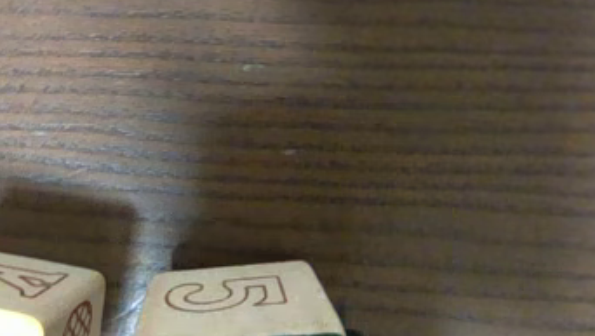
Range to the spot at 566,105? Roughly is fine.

About 11 cm.

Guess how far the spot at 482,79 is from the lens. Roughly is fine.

About 11 cm.

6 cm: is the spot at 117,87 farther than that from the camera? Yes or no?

Yes.

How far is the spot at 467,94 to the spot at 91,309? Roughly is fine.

About 8 cm.

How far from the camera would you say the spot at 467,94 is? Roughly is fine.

About 11 cm.

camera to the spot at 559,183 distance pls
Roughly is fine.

About 11 cm.

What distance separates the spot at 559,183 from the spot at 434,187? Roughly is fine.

About 2 cm.

